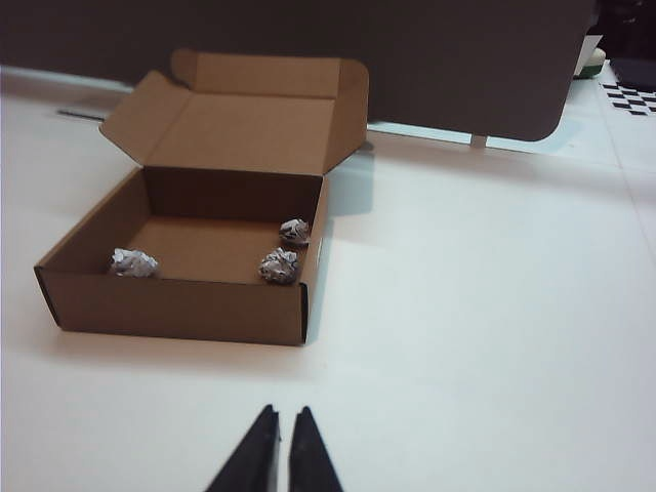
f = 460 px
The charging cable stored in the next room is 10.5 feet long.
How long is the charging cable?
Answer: The charging cable is 10.5 feet long.
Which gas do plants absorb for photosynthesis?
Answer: Carbon dioxide
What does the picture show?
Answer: An open brown cardboard box with crumpled paper balls inside sits on a white table, with dark gripper tips at the bottom edge and a dark panel behind.
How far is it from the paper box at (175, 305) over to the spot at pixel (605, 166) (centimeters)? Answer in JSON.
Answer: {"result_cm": 61.8}
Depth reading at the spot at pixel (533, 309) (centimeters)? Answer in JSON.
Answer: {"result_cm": 41.7}
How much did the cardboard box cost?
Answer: I can't tell its price from the photo.
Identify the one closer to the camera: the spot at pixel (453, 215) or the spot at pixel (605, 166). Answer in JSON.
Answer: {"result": "spot at pixel (453, 215)"}
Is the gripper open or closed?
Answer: The gripper looks nearly closed, with only a narrow gap between its fingertips.
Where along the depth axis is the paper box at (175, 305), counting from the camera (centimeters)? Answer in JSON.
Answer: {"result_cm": 35.5}
